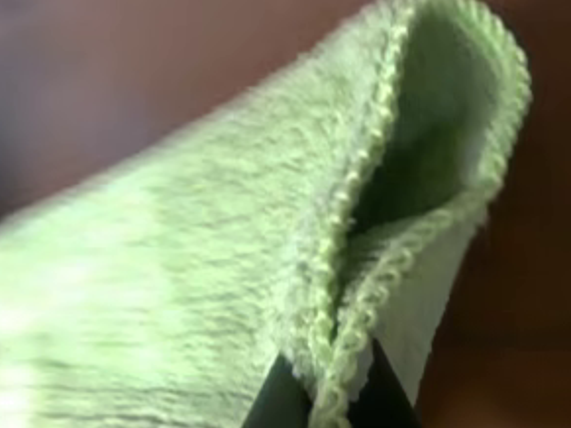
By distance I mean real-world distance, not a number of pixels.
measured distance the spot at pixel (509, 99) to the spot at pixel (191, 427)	110mm.
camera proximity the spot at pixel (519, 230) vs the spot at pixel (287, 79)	The spot at pixel (519, 230).
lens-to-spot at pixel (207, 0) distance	202mm.
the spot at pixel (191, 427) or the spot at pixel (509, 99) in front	The spot at pixel (509, 99).
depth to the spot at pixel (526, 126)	123mm.
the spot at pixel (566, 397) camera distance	110mm.
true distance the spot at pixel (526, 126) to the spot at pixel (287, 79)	69mm.
